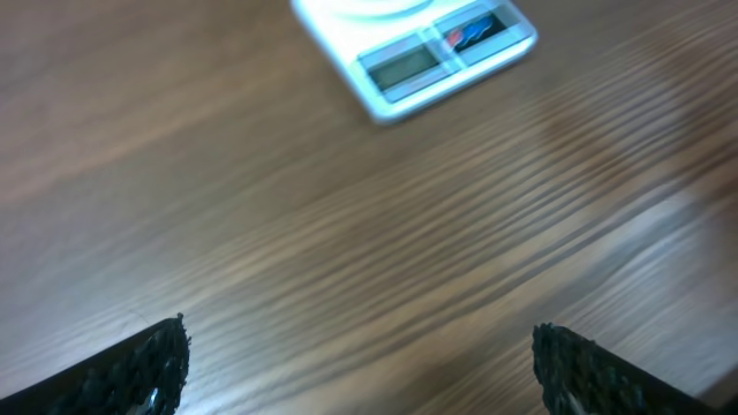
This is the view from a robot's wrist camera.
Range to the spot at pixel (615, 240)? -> Maybe 251 mm.
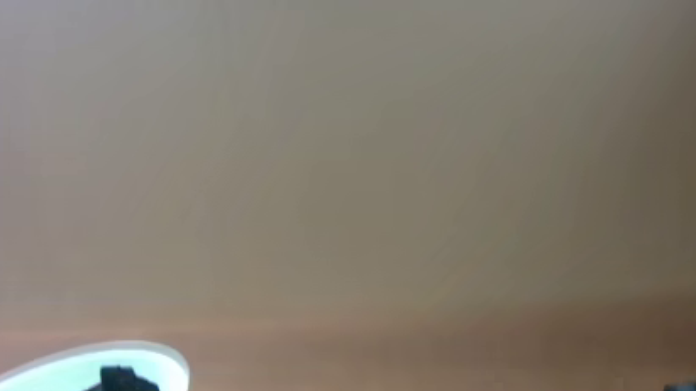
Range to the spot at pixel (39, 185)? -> Maybe 695 mm.
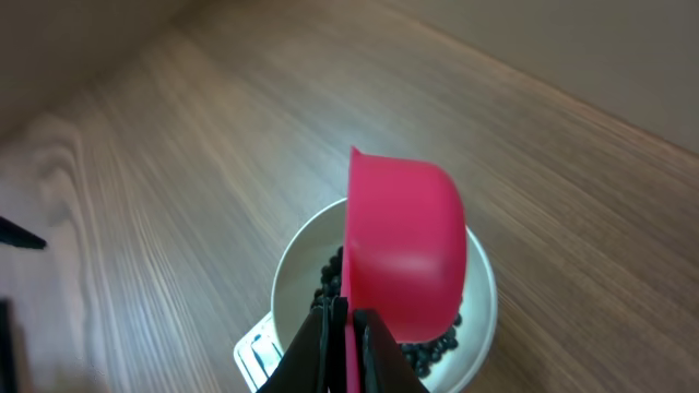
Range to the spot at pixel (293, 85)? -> Maybe 551 mm.
